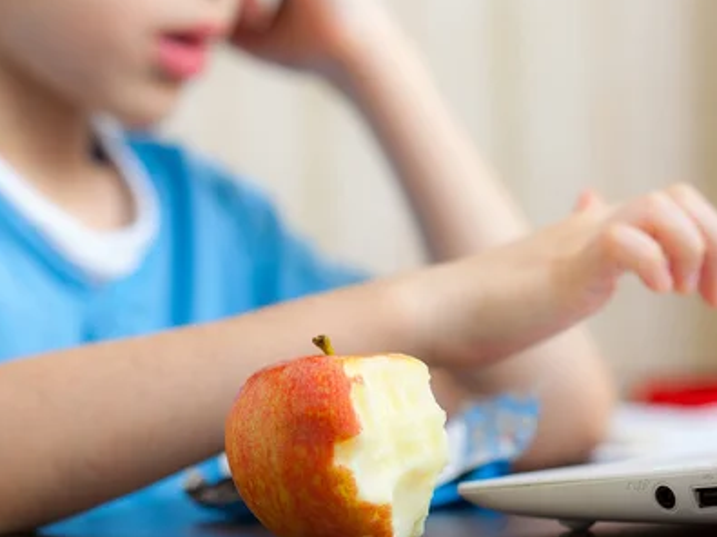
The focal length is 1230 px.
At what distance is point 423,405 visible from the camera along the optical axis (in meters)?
0.43

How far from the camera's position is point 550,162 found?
2.16 metres

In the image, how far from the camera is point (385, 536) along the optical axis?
1.36ft

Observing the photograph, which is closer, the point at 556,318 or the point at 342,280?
the point at 556,318

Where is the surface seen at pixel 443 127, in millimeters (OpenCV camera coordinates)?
(71, -116, 1012)

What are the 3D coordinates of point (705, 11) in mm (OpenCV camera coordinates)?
(683, -506, 2390)

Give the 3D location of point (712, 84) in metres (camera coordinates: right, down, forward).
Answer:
(0.70, -0.37, 2.41)

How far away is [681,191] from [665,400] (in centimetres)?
76

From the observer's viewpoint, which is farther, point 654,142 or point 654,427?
point 654,142

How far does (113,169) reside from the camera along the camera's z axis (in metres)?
1.02

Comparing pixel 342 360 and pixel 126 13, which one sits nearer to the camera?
pixel 342 360

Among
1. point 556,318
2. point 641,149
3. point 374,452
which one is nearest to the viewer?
point 374,452

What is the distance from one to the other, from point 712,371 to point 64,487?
1975mm

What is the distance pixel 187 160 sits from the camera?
1.12 m

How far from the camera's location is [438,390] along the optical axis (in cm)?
75

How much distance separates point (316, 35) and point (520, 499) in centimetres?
66

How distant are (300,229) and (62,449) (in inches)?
51.5

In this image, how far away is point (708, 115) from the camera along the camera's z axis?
240 cm

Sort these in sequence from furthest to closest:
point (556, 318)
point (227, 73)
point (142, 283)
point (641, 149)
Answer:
point (641, 149), point (227, 73), point (142, 283), point (556, 318)

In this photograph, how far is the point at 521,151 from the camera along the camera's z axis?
2121mm

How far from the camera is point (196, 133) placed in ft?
5.58

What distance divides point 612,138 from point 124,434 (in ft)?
6.01

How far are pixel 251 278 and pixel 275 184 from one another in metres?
0.71
